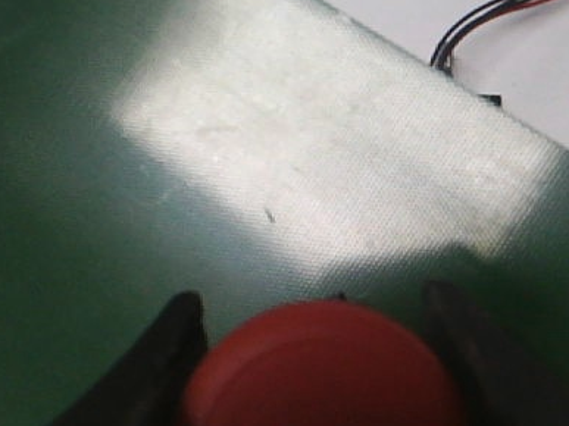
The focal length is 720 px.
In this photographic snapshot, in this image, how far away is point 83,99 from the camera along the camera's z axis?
0.18m

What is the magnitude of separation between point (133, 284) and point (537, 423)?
118 millimetres

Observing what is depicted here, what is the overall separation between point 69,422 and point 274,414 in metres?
0.02

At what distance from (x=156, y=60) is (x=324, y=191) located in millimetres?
54

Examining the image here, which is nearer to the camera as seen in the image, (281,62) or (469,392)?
(469,392)

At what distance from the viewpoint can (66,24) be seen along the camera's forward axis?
0.19 metres

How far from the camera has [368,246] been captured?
16.9 centimetres

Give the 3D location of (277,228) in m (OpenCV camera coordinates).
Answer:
(-0.002, 0.004, 0.173)

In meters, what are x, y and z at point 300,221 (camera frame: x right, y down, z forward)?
(0.004, 0.002, 0.172)

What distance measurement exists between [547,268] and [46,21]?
0.454 ft

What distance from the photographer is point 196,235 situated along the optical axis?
17.5 cm

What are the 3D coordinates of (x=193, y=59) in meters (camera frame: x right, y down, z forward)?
(-0.023, -0.039, 0.180)

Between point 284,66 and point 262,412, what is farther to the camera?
point 284,66

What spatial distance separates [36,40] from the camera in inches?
7.40

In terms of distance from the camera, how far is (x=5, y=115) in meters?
0.19

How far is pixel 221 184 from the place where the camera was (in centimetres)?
17.6

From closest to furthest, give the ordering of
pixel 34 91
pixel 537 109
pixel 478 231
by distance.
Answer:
pixel 478 231, pixel 34 91, pixel 537 109

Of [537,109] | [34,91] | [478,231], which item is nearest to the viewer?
[478,231]

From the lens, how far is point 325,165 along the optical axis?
172mm

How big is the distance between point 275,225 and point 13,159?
69 millimetres

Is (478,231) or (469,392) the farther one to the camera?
(478,231)

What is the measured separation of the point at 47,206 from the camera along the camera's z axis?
182 millimetres

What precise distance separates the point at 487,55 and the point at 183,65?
4.52 inches
